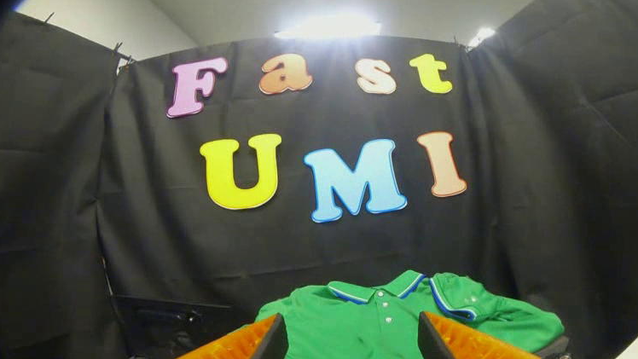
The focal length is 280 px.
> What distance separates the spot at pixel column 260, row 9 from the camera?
77.5 in
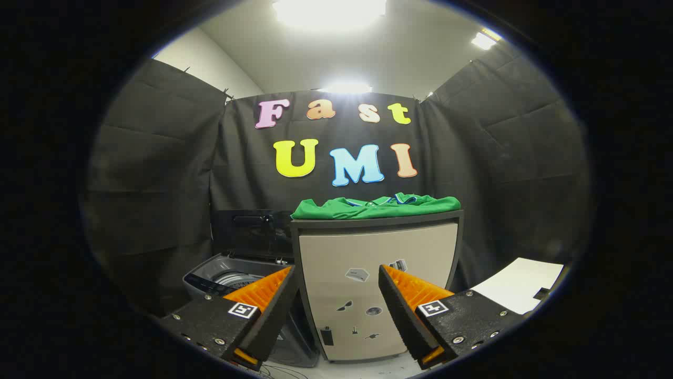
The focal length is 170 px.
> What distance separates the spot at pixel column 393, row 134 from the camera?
47.0 in
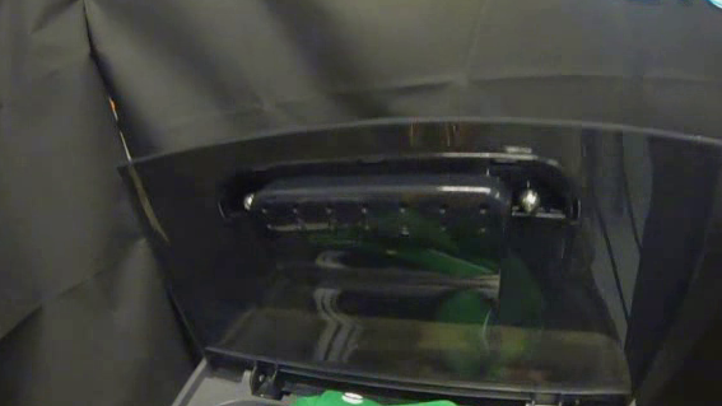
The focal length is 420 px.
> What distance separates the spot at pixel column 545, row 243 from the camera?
8.1 in
